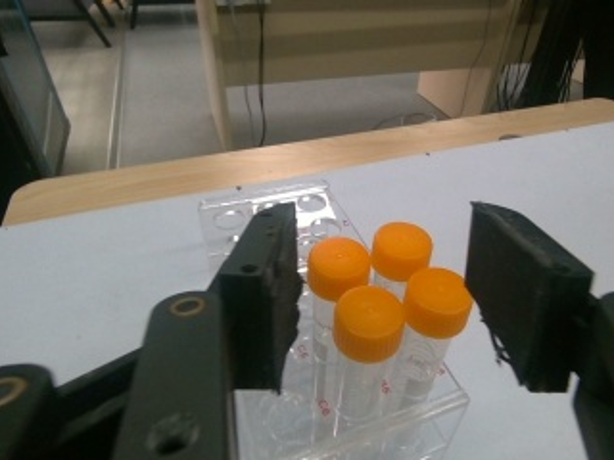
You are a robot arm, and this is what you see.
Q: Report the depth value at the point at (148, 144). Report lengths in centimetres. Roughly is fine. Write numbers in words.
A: one hundred eighty-four centimetres
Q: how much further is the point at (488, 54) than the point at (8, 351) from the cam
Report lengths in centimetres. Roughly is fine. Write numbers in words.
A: one hundred thirty-eight centimetres
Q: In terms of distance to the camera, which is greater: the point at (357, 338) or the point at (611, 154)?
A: the point at (611, 154)
